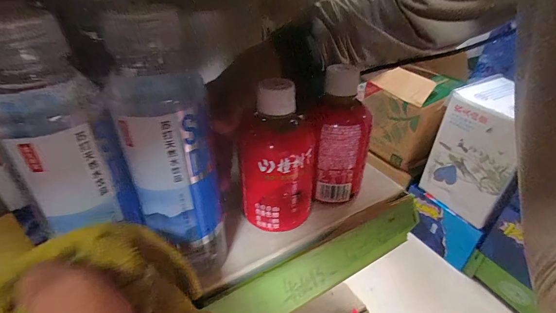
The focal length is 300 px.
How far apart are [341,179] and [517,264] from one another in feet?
3.133

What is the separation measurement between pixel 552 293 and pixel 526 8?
0.213m

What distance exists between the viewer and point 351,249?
11.64 inches

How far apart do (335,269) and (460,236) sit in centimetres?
92.7

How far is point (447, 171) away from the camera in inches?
39.42

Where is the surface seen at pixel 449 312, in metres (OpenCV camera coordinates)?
(0.540, 0.490, 0.958)

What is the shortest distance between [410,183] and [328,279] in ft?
3.314

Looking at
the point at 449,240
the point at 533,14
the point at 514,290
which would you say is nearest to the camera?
the point at 533,14

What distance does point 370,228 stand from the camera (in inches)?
12.06

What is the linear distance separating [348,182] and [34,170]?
246 mm

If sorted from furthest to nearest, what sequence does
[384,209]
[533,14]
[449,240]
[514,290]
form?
[449,240] → [514,290] → [384,209] → [533,14]

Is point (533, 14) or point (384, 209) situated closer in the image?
point (533, 14)

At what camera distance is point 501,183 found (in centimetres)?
86.4

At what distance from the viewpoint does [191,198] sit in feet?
0.657

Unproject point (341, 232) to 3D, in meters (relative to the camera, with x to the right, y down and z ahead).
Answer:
(0.061, 0.073, 0.293)

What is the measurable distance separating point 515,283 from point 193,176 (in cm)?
111.4

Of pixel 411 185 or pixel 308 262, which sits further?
pixel 411 185

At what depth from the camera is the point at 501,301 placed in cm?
94.8

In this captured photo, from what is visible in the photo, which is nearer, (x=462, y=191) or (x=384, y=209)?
(x=384, y=209)

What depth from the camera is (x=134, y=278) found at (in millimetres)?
142

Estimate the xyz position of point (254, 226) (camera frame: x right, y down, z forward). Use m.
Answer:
(-0.023, 0.067, 0.291)

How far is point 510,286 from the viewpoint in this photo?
92.3 cm

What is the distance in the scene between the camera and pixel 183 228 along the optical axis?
211mm
